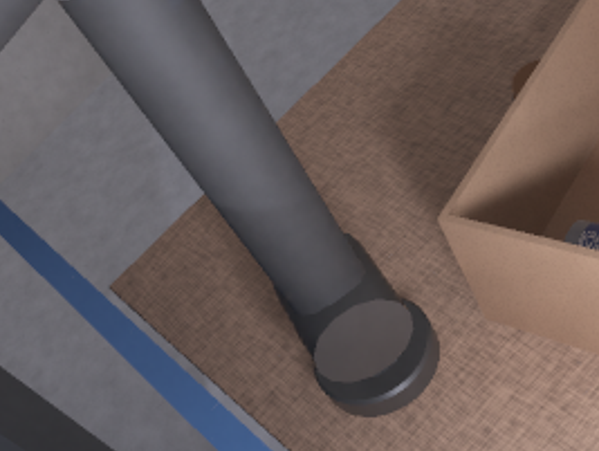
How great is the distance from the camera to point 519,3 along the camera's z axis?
1232 millimetres

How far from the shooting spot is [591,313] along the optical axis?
2.526ft

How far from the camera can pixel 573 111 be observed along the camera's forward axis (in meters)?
0.94

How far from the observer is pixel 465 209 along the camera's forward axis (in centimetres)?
81.9

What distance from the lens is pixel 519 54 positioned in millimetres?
1162

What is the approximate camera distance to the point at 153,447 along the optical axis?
82.14 inches

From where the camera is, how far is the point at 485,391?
0.85 m
